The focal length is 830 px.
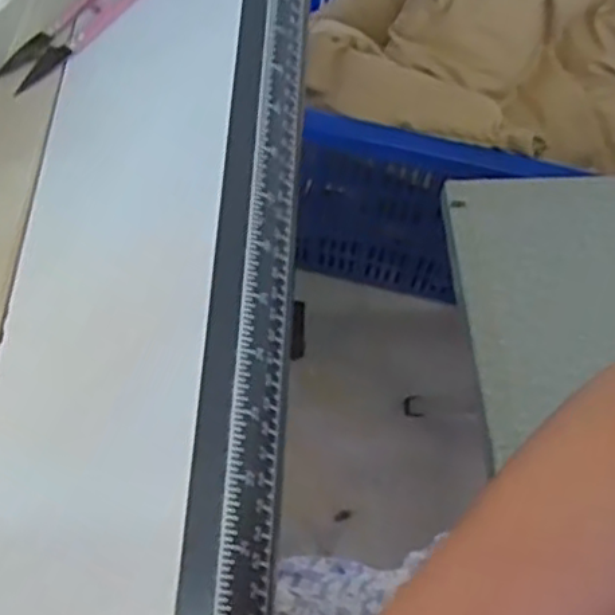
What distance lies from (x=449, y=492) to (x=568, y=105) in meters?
0.482

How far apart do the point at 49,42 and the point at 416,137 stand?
1.501ft

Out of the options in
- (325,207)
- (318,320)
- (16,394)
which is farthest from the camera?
(318,320)

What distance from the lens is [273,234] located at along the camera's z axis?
37.3 centimetres

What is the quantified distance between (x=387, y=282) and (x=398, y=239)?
128mm

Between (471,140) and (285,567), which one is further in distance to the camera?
(471,140)

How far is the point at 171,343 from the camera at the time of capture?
0.341 metres

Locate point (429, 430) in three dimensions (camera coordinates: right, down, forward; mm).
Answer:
(155, 157, 1073)

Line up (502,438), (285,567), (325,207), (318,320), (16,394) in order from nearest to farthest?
(16,394), (285,567), (502,438), (325,207), (318,320)

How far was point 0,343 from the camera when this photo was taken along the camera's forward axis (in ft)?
1.104

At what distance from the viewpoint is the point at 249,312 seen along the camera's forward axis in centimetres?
34.7

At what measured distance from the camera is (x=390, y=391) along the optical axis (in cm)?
108.3

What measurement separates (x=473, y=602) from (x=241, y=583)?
0.088 m

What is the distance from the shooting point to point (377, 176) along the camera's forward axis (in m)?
0.906

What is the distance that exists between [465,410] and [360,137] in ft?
1.420

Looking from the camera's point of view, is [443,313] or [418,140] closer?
[418,140]

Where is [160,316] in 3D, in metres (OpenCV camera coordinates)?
(-0.061, 0.004, 0.347)

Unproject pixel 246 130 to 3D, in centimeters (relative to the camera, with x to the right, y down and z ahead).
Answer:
(-2.9, -8.3, 39.0)

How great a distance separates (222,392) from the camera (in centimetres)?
32.9

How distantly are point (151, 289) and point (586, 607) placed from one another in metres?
0.203

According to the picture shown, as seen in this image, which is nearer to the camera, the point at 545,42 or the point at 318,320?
the point at 545,42

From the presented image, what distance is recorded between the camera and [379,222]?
3.228 feet

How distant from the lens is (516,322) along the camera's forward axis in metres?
0.656
